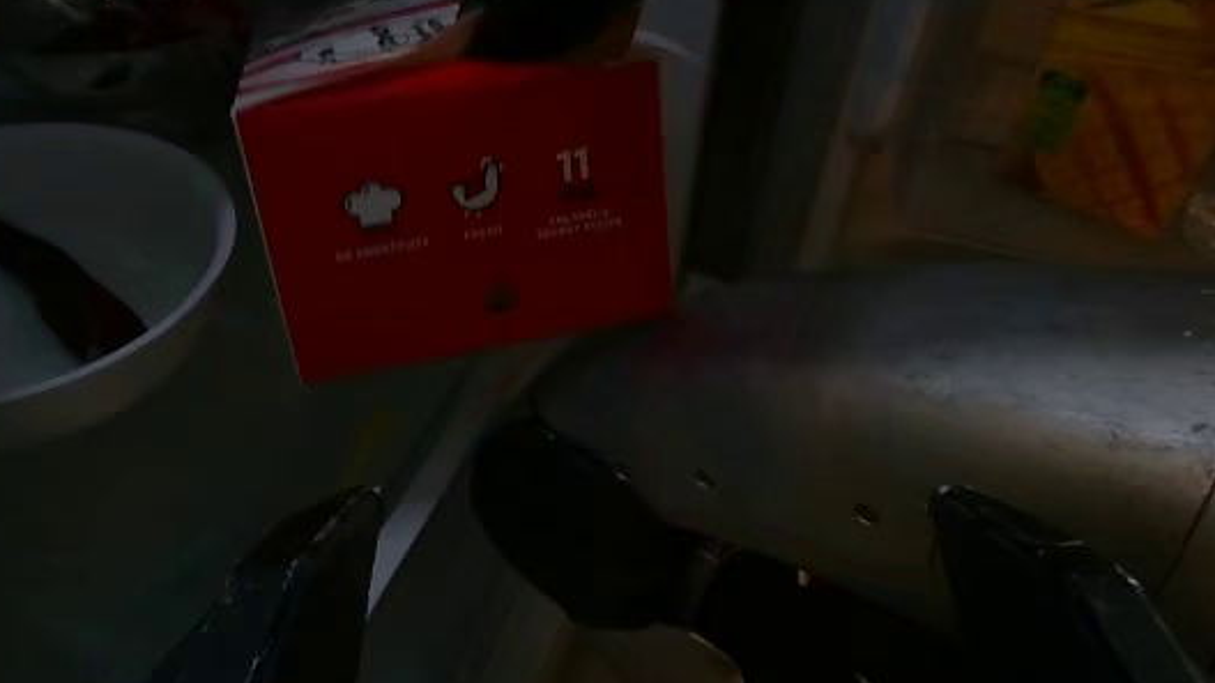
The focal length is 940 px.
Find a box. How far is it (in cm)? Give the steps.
Position in the image: (459, 205)
Edges: (255, 202), (659, 124)
Span in pixels = √((659 - 255)² + (202 - 124)²) = 411 px
Actual span ≈ 9.5 cm
Depth = focal length · actual span / span in pixels = 940 · 9.5 / 411 = 21.7 cm
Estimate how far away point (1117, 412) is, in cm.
18.6
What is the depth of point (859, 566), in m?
0.233
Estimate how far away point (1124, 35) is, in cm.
35.6
